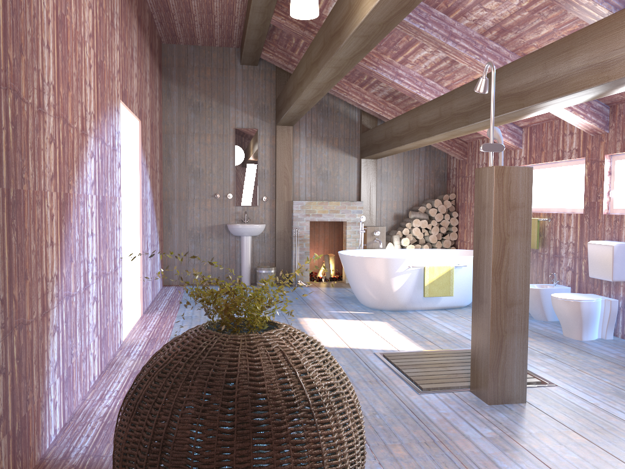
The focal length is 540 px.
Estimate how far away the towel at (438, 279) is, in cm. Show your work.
Edges: (438, 266), (438, 296)
True size ≈ 35.0 cm
Size in the image = 296 − 266 = 30 px
Depth = focal length × true size ÷ size in the image = 540 × 35.0 ÷ 30 = 630.0 cm
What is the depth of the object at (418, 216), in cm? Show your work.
Edges: (408, 213), (428, 217)
True size ≈ 32.5 cm
Size in the image = √((428 − 408)² + (217 − 213)²) = 20 px
Depth = focal length × true size ÷ size in the image = 540 × 32.5 ÷ 20 = 877.5 cm
